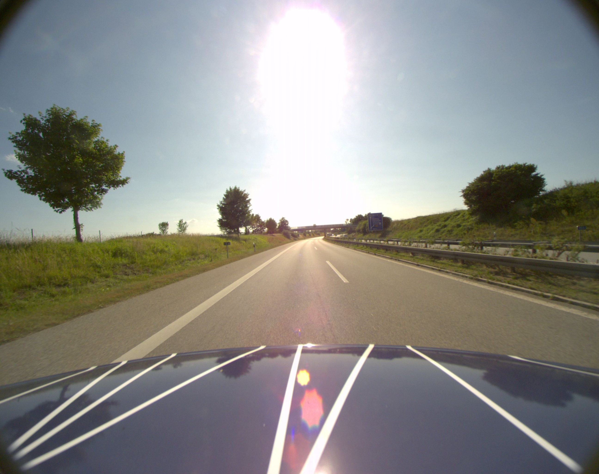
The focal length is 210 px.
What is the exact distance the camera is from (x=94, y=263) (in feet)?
31.8

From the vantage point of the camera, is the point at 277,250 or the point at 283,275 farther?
the point at 277,250

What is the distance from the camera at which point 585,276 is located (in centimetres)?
448

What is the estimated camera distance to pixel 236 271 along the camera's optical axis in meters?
10.5

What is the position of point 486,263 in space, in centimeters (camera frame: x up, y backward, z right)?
(-81, -699, 617)

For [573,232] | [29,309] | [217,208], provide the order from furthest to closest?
[217,208], [573,232], [29,309]

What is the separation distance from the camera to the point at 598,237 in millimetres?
16290

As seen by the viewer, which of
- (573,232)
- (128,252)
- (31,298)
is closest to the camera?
(31,298)

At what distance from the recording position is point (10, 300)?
20.4 ft

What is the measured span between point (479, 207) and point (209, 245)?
3532cm

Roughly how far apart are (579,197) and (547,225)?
11.0 ft

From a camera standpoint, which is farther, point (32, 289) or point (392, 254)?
point (392, 254)

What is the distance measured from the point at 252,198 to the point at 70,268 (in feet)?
113

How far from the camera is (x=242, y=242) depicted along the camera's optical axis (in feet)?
109

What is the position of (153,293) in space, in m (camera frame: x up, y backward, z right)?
(-1.70, -6.68, -4.67)

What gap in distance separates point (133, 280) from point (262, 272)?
632 centimetres

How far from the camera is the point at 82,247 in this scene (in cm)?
1129

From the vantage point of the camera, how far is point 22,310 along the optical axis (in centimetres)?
609

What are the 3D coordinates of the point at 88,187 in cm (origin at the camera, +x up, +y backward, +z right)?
(289, -1178, -1190)

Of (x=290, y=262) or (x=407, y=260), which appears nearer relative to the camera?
(x=407, y=260)

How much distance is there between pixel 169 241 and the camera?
746 inches

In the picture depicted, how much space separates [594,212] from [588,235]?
3.33m

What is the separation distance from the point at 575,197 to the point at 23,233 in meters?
40.4
